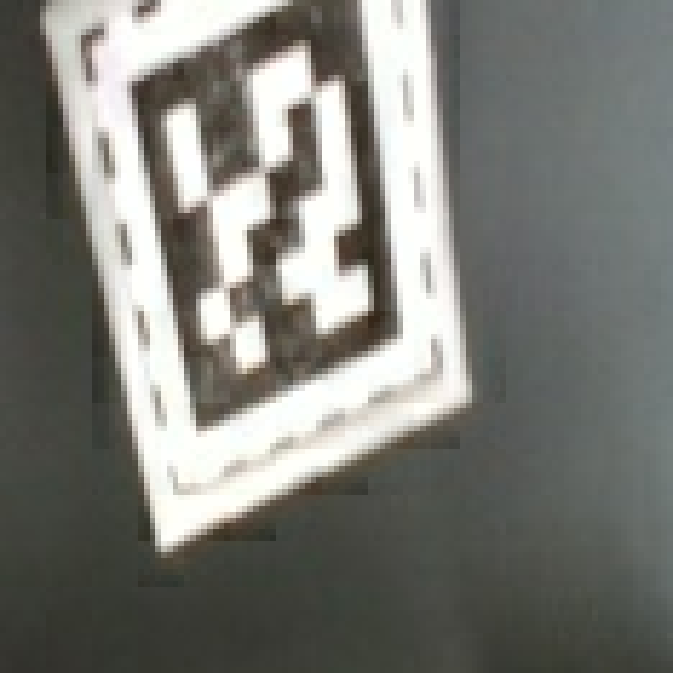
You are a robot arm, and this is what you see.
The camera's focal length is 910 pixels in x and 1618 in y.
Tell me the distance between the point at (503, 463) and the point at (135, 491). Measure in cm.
5.0
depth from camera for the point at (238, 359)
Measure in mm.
82
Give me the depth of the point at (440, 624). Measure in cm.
13.1
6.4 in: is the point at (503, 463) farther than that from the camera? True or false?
false
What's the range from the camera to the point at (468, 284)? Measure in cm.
11.9
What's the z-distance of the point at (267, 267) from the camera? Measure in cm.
8.1
